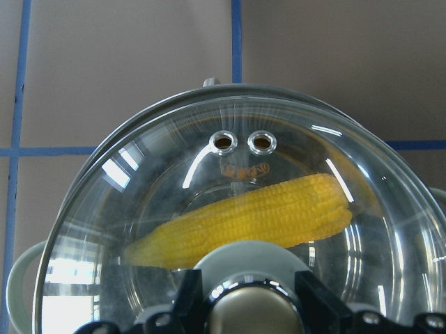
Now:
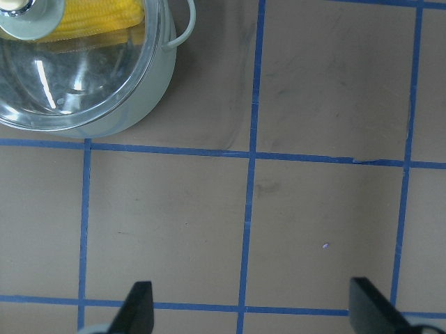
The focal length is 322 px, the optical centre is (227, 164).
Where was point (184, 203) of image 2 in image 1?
out of view
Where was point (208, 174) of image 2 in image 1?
out of view
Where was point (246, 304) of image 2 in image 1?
out of view
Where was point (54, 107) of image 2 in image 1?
out of view
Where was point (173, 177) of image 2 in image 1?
out of view
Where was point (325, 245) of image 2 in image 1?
out of view
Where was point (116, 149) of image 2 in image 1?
out of view
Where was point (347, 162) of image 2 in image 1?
out of view
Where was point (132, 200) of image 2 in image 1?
out of view
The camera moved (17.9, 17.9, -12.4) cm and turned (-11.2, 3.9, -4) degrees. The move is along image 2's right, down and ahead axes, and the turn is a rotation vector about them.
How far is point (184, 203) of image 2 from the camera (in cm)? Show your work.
In image 1: out of view, so can't triangulate
Depth ≈ 48.1 cm
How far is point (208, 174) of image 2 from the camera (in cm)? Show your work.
In image 1: out of view, so can't triangulate
Depth ≈ 47.9 cm
